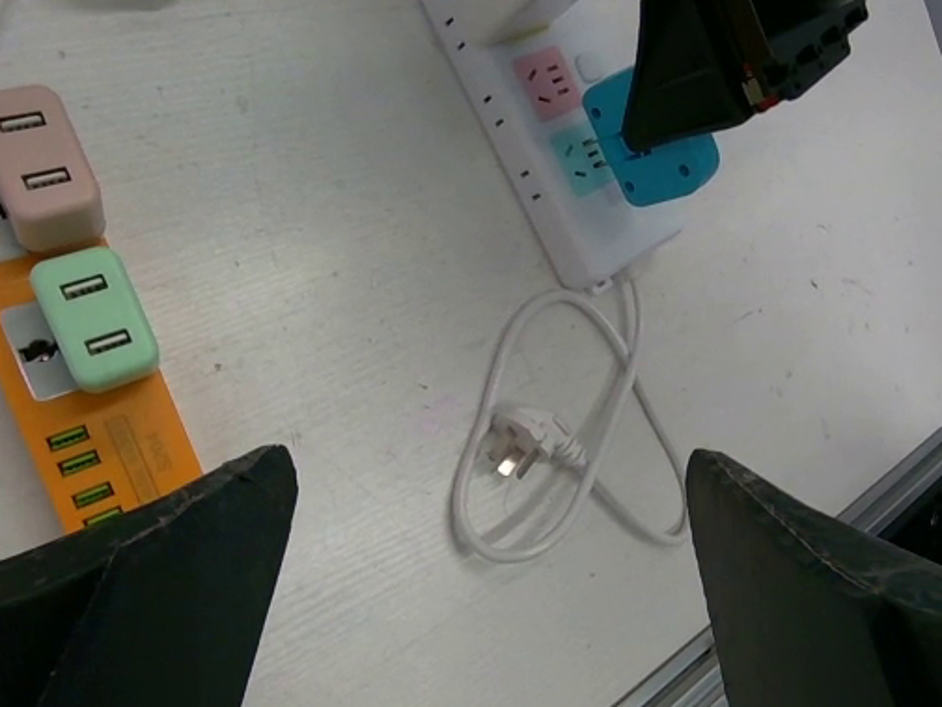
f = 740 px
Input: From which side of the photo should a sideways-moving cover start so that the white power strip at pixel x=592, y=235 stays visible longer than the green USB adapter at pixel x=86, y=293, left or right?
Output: Left.
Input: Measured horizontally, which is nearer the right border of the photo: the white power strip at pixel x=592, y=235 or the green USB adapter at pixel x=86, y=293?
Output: The white power strip.
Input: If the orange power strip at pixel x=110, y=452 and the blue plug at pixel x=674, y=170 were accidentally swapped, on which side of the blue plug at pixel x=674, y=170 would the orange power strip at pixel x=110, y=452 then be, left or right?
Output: Right.
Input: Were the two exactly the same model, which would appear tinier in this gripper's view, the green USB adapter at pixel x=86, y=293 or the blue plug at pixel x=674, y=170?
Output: The blue plug.
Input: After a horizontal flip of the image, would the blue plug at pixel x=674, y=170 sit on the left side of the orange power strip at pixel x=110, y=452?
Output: Yes.
